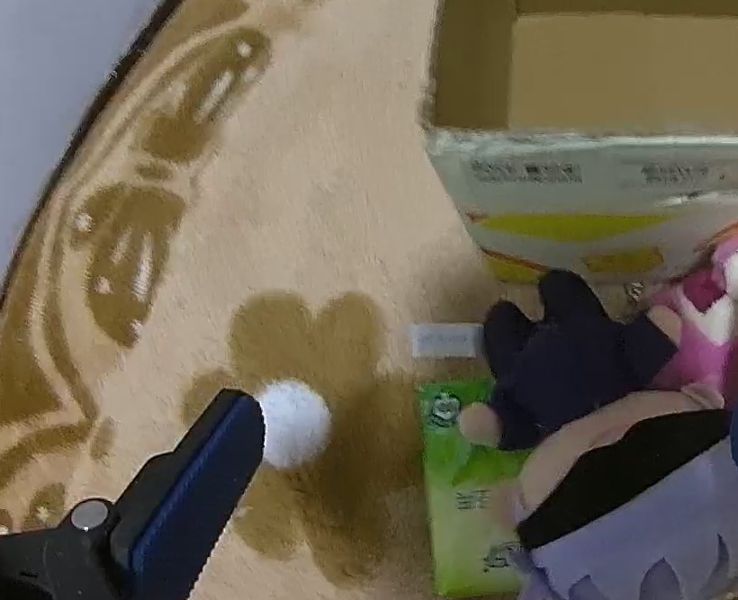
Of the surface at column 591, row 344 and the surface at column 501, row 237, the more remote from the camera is the surface at column 501, row 237.
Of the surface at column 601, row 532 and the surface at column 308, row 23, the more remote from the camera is the surface at column 308, row 23.
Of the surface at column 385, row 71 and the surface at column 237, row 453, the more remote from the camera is the surface at column 385, row 71.
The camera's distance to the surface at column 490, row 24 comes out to 0.185 metres.
